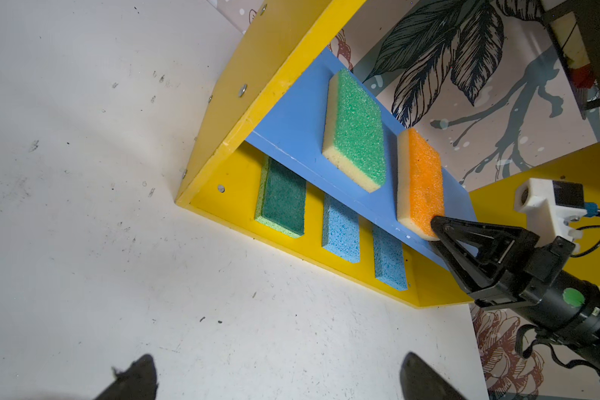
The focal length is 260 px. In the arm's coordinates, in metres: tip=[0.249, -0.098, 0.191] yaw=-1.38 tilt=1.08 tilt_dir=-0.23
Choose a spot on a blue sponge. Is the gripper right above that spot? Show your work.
Blue sponge: at (340, 229)
Where the gripper would land: (145, 362)
Error right in the image ~ 0.250 m
Error up in the image ~ 0.176 m
Image right, in the arm's axes = (cos(yaw), sin(yaw)) = (cos(-1.38), sin(-1.38)) = (0.190, -0.982)
Image up, in the arm's axes = (-sin(yaw), cos(yaw)) = (0.982, 0.190)
Move = error right * image right + error up * image up = 0.250 * (0.190, -0.982) + 0.176 * (0.982, 0.190) = (0.220, -0.212) m
Goal = tip + move = (0.249, -0.098) + (0.220, -0.212) = (0.469, -0.310) m
Length of the move = sqrt(0.220**2 + (-0.212)**2) = 0.306 m
Lined up (within 0.02 m)? 0.306 >= 0.02, so no
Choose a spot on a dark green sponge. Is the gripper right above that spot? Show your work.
Dark green sponge: at (281, 201)
Where the gripper would land: (145, 362)
Error right in the image ~ 0.124 m
Error up in the image ~ 0.178 m
Image right, in the arm's axes = (cos(yaw), sin(yaw)) = (cos(-1.38), sin(-1.38)) = (0.190, -0.982)
Image up, in the arm's axes = (-sin(yaw), cos(yaw)) = (0.982, 0.190)
Move = error right * image right + error up * image up = 0.124 * (0.190, -0.982) + 0.178 * (0.982, 0.190) = (0.198, -0.088) m
Goal = tip + move = (0.249, -0.098) + (0.198, -0.088) = (0.447, -0.186) m
Length of the move = sqrt(0.198**2 + (-0.088)**2) = 0.217 m
Lined up (within 0.02 m)? 0.217 >= 0.02, so no
